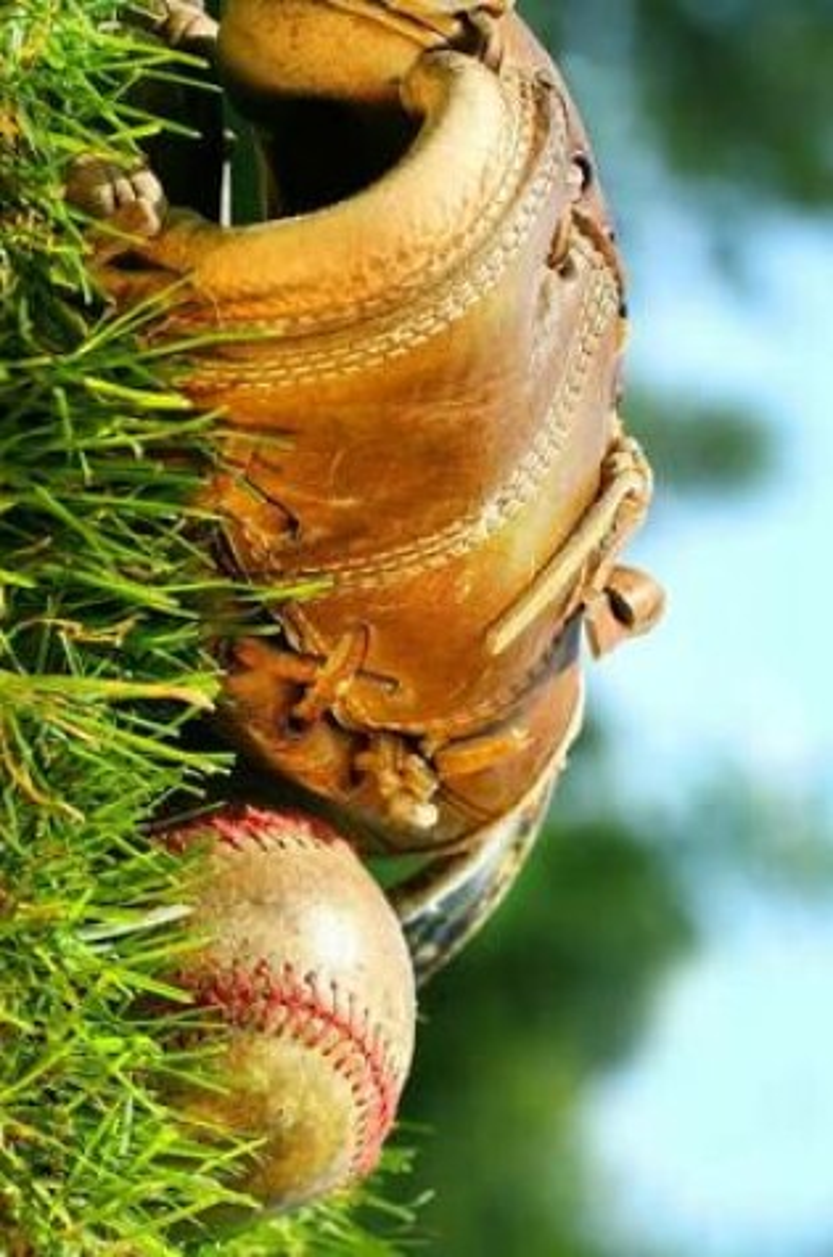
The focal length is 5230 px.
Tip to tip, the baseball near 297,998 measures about 7cm.
